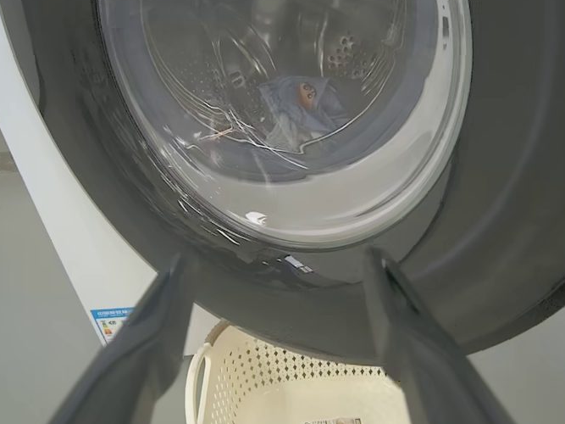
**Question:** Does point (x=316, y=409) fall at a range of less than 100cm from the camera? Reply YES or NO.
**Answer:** YES.

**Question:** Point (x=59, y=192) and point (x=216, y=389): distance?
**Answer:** Approx. 28.6cm.

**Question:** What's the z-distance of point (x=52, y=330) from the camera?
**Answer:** Approx. 70.7cm.

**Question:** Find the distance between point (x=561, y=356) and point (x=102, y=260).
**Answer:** Approx. 64.0cm.

